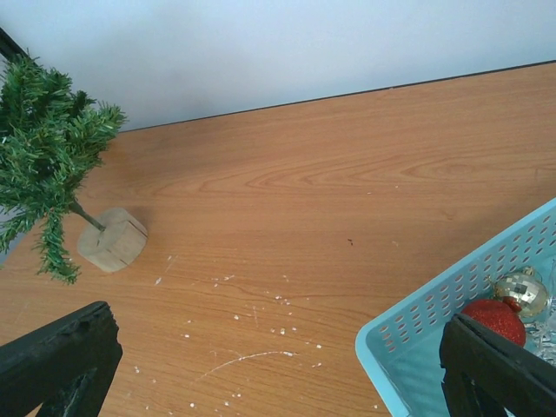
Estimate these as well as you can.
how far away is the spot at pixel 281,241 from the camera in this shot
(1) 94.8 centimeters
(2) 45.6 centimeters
2
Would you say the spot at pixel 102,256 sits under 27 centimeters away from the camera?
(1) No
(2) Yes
1
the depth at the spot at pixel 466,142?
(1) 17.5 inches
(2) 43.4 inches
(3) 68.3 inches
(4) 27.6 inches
1
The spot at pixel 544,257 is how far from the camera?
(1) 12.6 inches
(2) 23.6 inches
1
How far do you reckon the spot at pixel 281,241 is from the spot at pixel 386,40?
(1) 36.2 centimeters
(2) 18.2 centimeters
1
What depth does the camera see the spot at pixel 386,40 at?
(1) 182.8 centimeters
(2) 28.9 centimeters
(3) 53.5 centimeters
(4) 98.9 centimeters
3
